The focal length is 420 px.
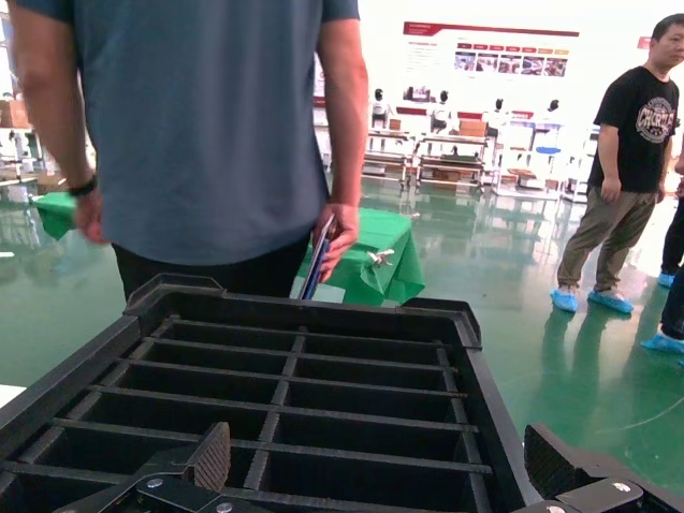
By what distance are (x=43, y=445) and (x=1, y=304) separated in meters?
2.481

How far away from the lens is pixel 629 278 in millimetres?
3092

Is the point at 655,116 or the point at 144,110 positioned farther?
the point at 655,116

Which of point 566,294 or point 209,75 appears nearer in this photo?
point 209,75

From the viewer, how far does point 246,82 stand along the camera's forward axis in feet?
1.880

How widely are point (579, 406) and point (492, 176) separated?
180.60 inches

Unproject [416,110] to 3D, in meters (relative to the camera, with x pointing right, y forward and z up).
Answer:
(1.026, 5.830, 2.034)

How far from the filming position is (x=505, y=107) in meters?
5.626

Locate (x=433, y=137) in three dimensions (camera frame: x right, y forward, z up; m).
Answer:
(1.254, 5.784, 1.633)

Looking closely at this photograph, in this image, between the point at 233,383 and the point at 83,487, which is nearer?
the point at 83,487

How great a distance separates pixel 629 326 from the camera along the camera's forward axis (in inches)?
92.45

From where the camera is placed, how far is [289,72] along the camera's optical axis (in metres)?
0.599

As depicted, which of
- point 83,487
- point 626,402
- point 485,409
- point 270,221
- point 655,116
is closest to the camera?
point 83,487

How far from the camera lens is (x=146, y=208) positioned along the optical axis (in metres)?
0.593

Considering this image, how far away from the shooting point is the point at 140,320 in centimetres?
39.3

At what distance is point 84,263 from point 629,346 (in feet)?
10.762

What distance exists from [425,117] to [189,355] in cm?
594.1

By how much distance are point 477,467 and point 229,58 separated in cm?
54.0

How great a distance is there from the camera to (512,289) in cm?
273.5

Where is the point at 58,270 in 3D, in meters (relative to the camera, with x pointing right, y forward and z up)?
(-1.781, 2.627, -0.091)

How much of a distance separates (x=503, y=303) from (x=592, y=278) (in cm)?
98.7

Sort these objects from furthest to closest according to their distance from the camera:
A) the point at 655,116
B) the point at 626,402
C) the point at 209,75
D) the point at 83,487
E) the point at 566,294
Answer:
1. the point at 566,294
2. the point at 655,116
3. the point at 626,402
4. the point at 209,75
5. the point at 83,487

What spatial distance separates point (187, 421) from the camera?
32.2cm
